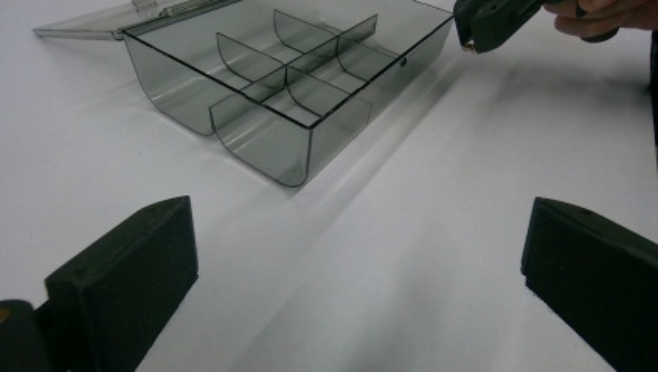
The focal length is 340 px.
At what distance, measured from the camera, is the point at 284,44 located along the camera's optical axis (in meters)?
0.275

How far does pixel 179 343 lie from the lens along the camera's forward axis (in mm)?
122

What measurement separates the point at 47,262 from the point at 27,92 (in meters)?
0.132

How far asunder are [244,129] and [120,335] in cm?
11.7

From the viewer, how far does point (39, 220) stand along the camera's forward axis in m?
0.148

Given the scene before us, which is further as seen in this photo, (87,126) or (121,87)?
(121,87)

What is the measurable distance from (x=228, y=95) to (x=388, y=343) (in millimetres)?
126

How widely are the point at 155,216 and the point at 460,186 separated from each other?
6.44 inches

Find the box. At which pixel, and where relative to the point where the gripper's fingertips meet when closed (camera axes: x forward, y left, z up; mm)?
(287, 86), offset (98, 36, 70)

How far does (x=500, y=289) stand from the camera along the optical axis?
0.152 metres

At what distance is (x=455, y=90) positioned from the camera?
0.859 ft

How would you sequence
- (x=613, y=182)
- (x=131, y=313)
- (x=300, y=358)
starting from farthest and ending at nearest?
(x=613, y=182) → (x=300, y=358) → (x=131, y=313)

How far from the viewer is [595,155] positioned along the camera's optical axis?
228 millimetres

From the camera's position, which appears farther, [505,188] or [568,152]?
[568,152]

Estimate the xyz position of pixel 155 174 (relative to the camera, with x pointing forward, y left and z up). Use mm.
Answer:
(173, 89, 6)

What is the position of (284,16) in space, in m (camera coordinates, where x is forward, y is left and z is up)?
(0.257, 0.034, 0.131)

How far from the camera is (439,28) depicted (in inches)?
8.89

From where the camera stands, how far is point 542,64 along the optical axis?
31.1 centimetres
